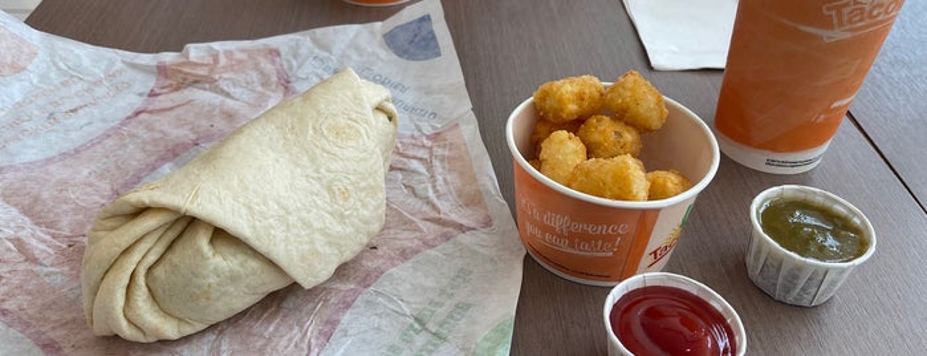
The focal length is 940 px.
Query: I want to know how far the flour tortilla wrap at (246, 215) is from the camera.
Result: ~39.8 centimeters
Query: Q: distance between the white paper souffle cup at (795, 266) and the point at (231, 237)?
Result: ~23.9 centimeters
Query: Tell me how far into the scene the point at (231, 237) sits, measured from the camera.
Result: ~40.3 centimeters
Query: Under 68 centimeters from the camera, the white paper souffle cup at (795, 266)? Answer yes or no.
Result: Yes
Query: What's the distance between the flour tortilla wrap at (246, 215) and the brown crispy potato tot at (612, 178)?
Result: ~15.5 centimeters
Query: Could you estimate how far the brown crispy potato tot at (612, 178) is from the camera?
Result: ~39.0 centimeters
